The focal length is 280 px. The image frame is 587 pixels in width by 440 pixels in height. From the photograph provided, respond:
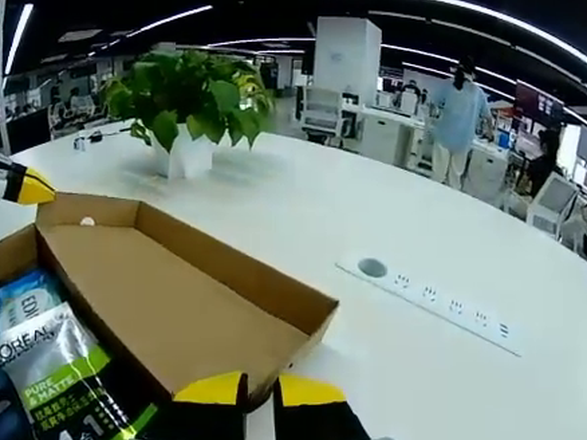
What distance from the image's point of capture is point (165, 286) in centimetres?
22.9

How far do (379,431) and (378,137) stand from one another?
9.859ft

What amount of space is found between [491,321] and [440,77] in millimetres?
6433

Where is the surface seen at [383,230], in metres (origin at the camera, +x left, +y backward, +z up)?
(-0.156, -0.471, -0.015)

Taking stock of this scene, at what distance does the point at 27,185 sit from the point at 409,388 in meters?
0.429

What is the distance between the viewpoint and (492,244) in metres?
0.488

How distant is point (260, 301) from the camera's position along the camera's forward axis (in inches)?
10.37

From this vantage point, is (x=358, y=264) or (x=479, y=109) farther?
(x=479, y=109)

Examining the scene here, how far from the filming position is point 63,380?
11.2cm

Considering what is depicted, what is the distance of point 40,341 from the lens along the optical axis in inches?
5.10

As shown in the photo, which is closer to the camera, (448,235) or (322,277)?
(322,277)

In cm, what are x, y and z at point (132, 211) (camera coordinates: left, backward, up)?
(22.0, -34.3, 1.7)

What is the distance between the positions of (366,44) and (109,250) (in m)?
5.611

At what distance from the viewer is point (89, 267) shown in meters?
0.193

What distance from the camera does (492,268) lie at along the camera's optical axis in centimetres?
40.6

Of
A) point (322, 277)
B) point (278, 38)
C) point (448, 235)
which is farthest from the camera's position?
point (278, 38)

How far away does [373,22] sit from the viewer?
443.6 cm

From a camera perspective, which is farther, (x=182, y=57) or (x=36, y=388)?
(x=182, y=57)

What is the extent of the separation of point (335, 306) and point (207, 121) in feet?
1.370

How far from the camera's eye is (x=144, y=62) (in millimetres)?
415

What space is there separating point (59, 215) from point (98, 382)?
225 mm

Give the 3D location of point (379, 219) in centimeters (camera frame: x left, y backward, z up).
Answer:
(-15.9, -50.4, 0.4)

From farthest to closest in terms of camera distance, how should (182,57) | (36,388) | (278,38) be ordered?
(278,38), (182,57), (36,388)
